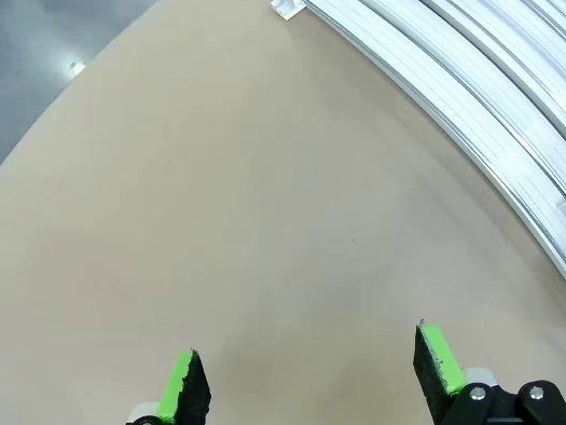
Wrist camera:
Need to know how much deeper the spot at (79,117) is than the rack @ (491,66).
[A] 128 millimetres
[B] 526 millimetres
[C] 63 millimetres
[D] 259 millimetres
Answer:
C
Need to know how much deeper the spot at (78,145) is than the spot at (180,347).
[A] 91 millimetres
[B] 63 millimetres
[C] 44 millimetres
[D] 30 millimetres
Answer:
C
From where this photo was taken, how far away is the spot at (171,274)?
[A] 264 millimetres
[B] 484 millimetres
[C] 144 millimetres
Answer:
A
Depth of the spot at (458,190) from the viewer?
[A] 238 millimetres
[B] 457 millimetres
[C] 124 millimetres
[D] 878 millimetres
Answer:
A
Give me the range from the camera to the spot at (246,217).
[A] 261 millimetres
[B] 147 millimetres
Answer:
A
Work out how far the spot at (79,117) is from the rack @ (491,66).
[A] 520 millimetres
[B] 333 millimetres
[C] 137 millimetres
[D] 213 millimetres
Answer:
B
